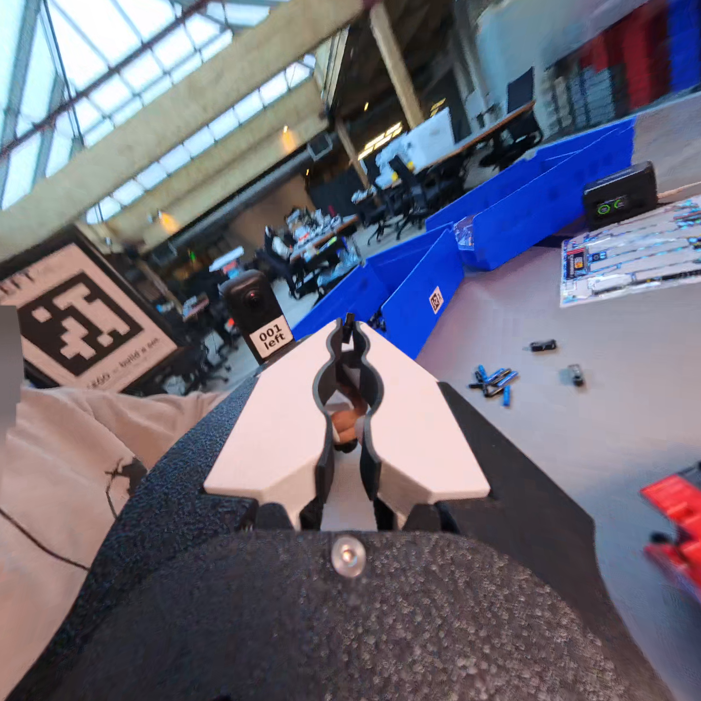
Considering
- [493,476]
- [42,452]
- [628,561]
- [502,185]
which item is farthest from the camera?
[502,185]

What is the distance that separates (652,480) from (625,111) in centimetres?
543.7

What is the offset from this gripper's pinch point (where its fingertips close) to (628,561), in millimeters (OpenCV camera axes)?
(148, 127, 4)

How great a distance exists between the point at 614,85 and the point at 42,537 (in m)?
5.720

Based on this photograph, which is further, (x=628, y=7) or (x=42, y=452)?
(x=628, y=7)

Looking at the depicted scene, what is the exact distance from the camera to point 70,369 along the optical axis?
0.580m

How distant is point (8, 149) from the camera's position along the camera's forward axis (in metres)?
3.946

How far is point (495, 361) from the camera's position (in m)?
0.334

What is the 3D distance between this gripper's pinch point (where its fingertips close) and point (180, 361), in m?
3.778

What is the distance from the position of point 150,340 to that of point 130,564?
2.383 ft

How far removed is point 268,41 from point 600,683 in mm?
5656

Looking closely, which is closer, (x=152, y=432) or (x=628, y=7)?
(x=152, y=432)

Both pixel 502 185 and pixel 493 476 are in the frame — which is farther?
pixel 502 185

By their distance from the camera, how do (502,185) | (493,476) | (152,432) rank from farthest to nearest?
(502,185) > (152,432) > (493,476)

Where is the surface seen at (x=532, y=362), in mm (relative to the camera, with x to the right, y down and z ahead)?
(188, 12, 304)

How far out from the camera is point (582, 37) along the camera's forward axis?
339.9 centimetres

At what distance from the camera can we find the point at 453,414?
3.24 inches

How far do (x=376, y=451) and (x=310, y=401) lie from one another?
0.025 m

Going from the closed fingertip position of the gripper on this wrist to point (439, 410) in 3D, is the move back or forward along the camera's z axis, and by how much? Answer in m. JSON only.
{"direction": "back", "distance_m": 0.069}

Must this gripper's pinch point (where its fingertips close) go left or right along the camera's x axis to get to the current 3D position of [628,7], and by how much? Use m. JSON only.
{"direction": "right", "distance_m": 2.844}

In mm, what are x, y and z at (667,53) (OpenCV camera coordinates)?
(3279, -3079, 3045)

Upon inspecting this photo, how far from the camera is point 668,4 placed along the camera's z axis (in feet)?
9.302

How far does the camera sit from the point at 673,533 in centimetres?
15.6

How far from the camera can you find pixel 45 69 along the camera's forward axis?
3.927m

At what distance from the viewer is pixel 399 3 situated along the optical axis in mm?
4216

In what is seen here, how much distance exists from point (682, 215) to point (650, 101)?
4985 mm

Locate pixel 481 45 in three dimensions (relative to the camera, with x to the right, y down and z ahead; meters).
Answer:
(1.897, -4.427, 4.263)
